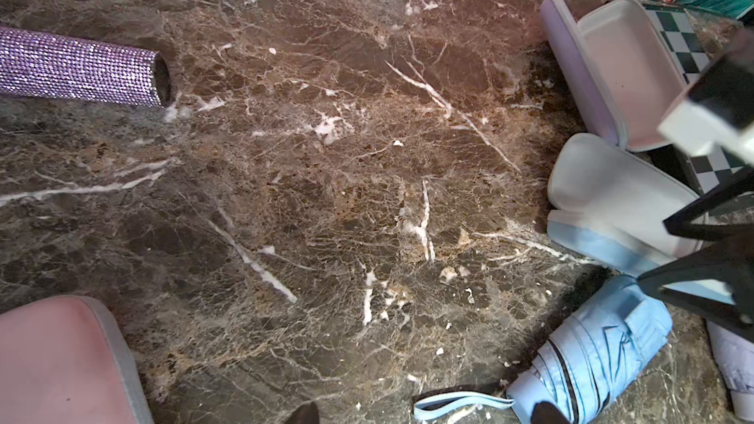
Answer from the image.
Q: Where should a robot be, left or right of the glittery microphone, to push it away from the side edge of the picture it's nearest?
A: left
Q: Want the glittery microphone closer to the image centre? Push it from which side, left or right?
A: left
